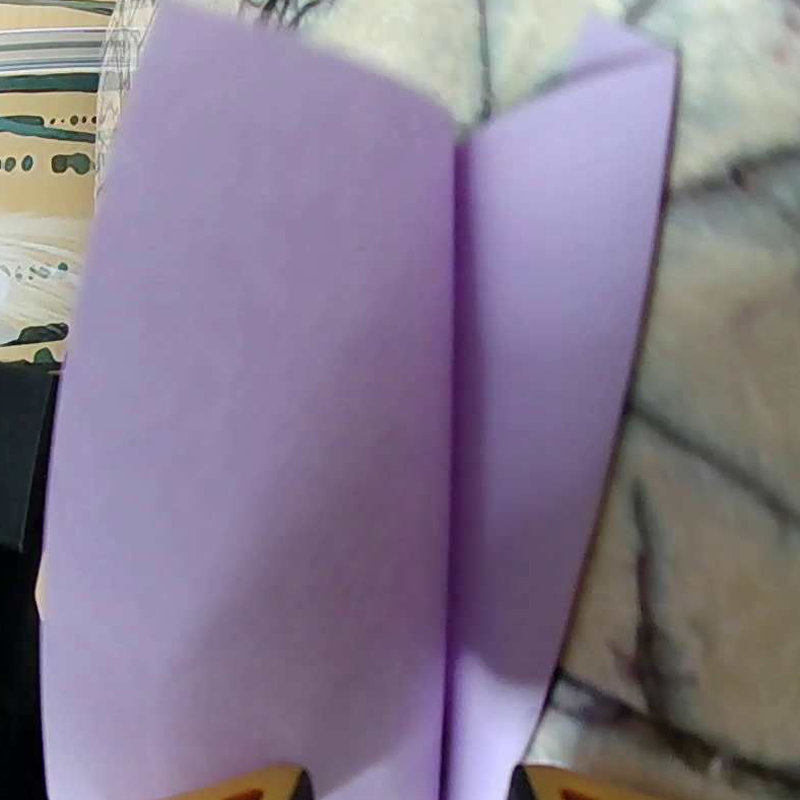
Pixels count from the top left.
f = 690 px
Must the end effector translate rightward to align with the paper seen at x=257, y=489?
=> no
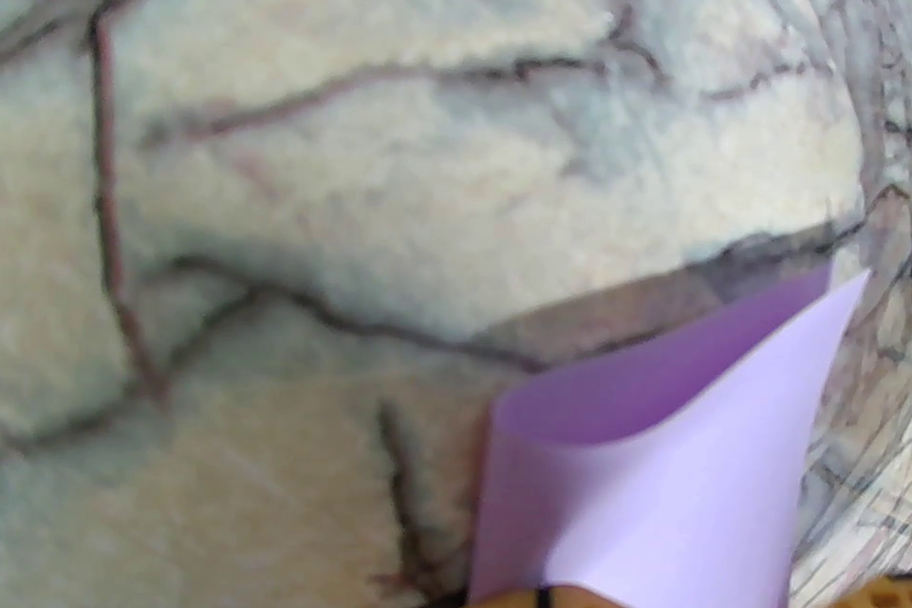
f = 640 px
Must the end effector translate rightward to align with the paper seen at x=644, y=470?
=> yes
